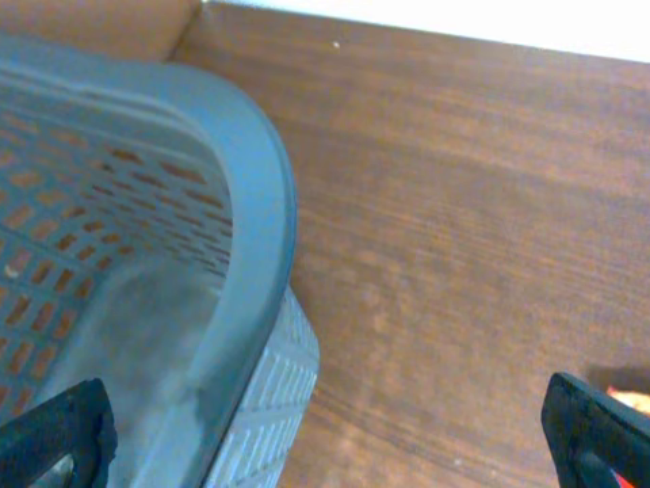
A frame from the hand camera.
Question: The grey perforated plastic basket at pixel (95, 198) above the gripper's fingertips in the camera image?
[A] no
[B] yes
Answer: B

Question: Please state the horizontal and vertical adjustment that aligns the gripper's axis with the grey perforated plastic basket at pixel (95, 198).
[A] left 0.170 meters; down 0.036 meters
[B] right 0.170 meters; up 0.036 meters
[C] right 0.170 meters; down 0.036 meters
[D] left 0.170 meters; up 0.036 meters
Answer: A

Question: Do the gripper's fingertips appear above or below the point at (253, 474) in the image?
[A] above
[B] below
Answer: A

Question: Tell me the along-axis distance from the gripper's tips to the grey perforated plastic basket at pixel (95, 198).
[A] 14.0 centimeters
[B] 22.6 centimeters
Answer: B

